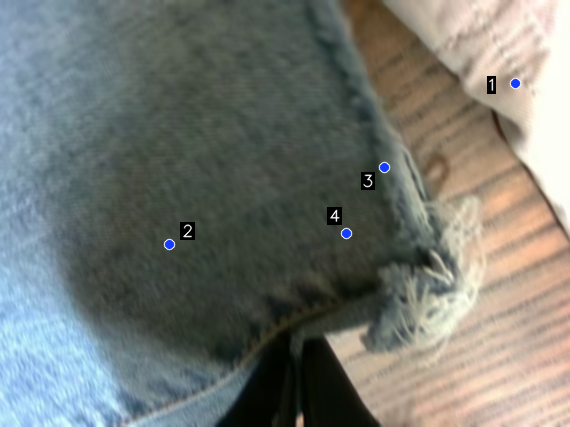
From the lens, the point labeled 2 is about 3 inches away.
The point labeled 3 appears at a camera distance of 3 inches.
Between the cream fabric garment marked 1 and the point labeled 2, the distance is 3 inches.
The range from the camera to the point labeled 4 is 3 inches.
